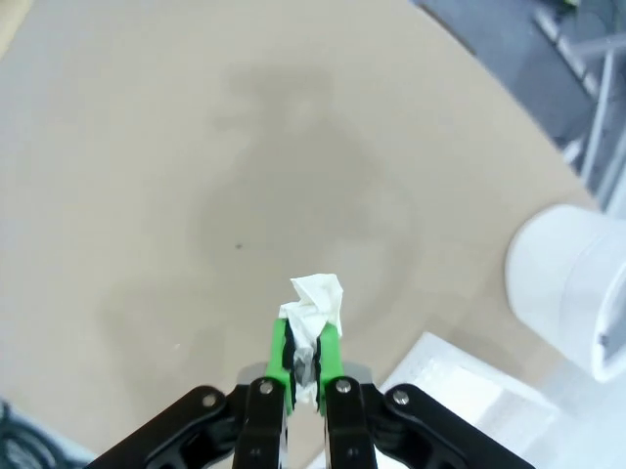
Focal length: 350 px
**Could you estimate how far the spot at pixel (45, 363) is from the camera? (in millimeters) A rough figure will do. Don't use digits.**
Two hundred ninety-two millimetres.

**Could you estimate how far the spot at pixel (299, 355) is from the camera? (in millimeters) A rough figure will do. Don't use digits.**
One hundred thirty-two millimetres.

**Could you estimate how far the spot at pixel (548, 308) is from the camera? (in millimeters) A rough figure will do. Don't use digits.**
Two hundred sixty-four millimetres.

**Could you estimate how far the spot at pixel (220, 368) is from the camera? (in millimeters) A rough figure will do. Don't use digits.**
Three hundred eighteen millimetres.

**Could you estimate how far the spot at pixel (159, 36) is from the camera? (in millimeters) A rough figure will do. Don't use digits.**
Two hundred thirty millimetres.

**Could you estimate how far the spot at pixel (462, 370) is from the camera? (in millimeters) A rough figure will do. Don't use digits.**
Three hundred fifty-eight millimetres.

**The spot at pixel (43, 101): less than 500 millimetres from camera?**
Yes.

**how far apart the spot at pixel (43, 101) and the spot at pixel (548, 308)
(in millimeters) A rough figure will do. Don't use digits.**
Four hundred seventy-eight millimetres.

